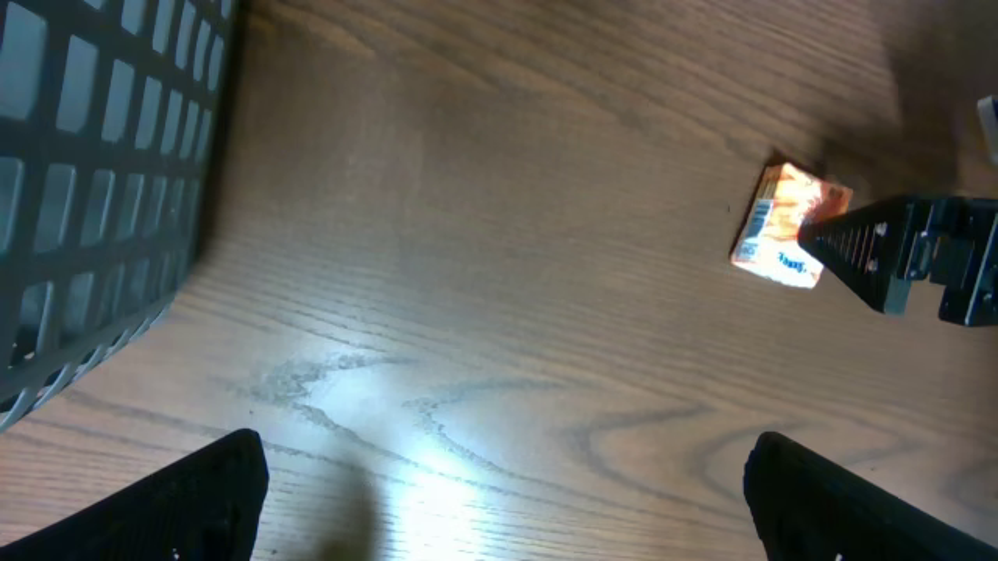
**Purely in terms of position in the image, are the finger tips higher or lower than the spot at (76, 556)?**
Higher.

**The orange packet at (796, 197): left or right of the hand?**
Right.

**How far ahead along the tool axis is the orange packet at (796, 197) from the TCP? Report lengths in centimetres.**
~25.8 centimetres.

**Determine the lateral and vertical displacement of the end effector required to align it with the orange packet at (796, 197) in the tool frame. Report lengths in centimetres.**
Right: 19.7 centimetres, then down: 2.5 centimetres.

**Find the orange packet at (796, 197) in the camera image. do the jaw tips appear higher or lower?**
Lower.

